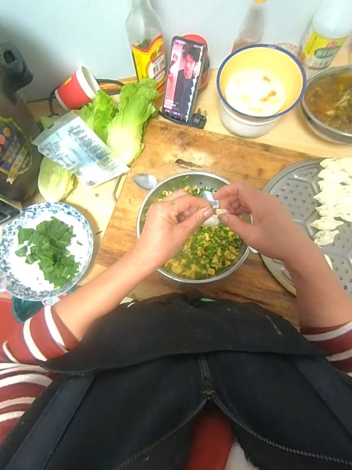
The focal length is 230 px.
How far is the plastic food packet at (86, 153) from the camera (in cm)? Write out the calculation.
Edge pixels: (55, 121), (111, 180)
Real size parallel to the image plane ≈ 16.6 cm
Apparent size = √((111 - 55)² + (180 - 121)²) = 81 px
Distance = focal length × real size / apparent size = 230 × 16.6 / 81 = 47.1 cm
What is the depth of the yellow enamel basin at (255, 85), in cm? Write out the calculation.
Edge pixels: (258, 43), (257, 137)
Real size parallel to the image plane ≈ 20.9 cm
Apparent size = √((258 - 257)² + (137 - 43)²) = 94 px
Distance = focal length × real size / apparent size = 230 × 20.9 / 94 = 51.1 cm
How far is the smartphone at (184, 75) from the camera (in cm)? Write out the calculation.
Edge pixels: (191, 40), (172, 121)
Real size parallel to the image plane ≈ 18.9 cm
Apparent size = √((191 - 172)² + (121 - 40)²) = 83 px
Distance = focal length × real size / apparent size = 230 × 18.9 / 83 = 52.4 cm
